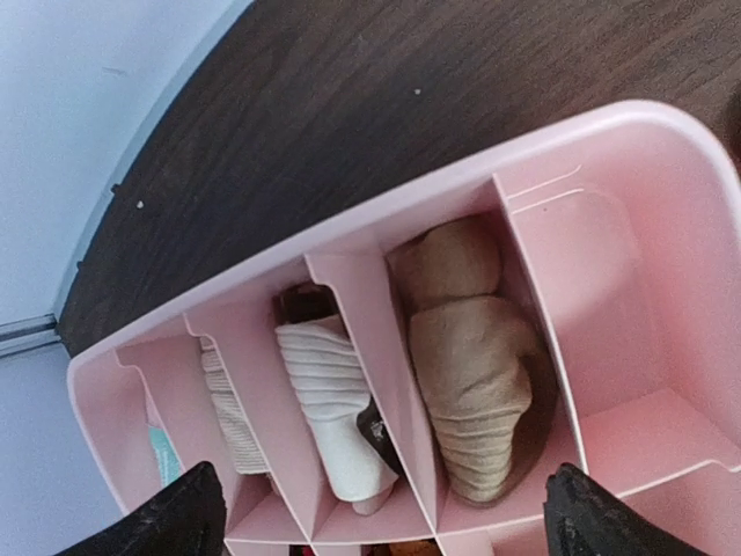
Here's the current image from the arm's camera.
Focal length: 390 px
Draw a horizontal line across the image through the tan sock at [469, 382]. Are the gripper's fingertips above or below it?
below
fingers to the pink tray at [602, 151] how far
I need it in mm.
110 mm
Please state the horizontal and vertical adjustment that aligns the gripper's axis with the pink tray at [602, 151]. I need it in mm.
60 mm right and 84 mm up
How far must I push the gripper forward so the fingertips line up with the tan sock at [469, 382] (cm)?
4.9 cm
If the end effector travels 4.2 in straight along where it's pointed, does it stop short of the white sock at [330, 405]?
no
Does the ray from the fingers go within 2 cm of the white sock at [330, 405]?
no
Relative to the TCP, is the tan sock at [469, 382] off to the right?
yes
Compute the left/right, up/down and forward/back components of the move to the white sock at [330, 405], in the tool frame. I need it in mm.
23 mm left, 22 mm down and 60 mm forward
